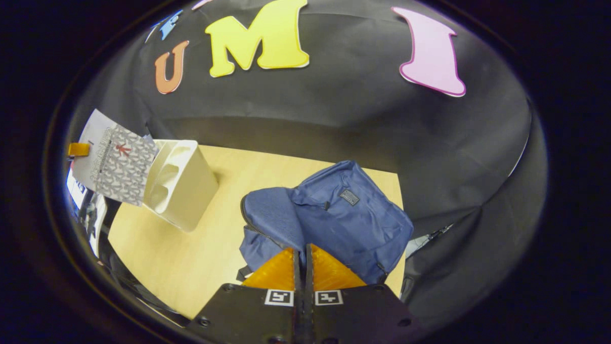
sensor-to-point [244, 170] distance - 52.6 centimeters.
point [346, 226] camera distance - 30.9 centimeters.
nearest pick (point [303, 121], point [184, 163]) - Point [184, 163].
